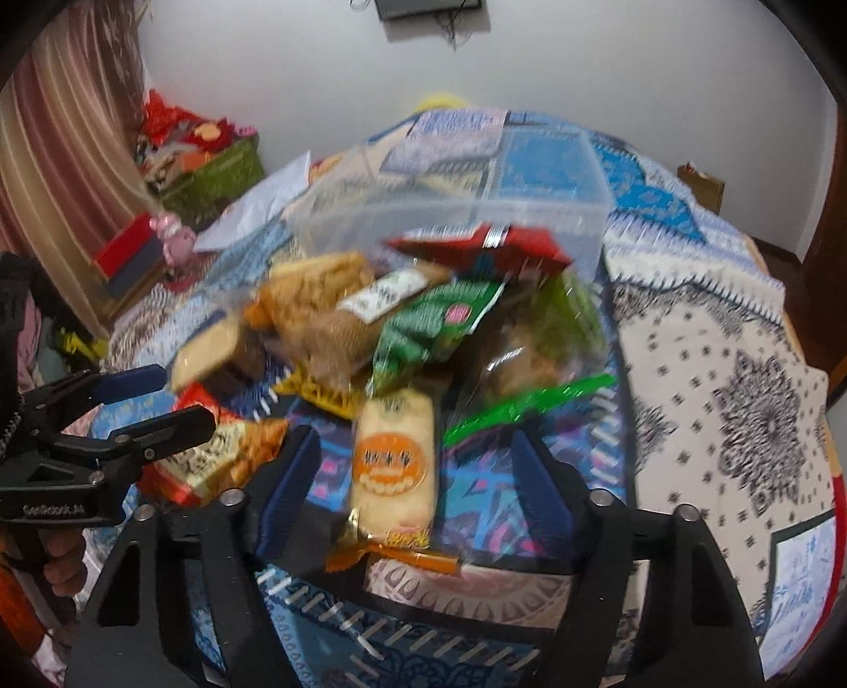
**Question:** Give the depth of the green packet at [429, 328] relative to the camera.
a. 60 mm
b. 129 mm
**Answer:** b

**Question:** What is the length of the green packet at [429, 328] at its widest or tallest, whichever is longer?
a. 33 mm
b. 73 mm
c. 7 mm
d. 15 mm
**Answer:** b

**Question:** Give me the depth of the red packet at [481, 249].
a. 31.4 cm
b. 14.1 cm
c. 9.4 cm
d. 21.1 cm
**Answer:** b

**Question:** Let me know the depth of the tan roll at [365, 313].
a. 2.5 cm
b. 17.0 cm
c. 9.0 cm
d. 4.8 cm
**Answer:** b

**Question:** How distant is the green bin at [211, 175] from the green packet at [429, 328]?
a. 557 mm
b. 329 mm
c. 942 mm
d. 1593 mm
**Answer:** d

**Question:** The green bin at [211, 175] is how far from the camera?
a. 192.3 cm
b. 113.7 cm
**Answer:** b

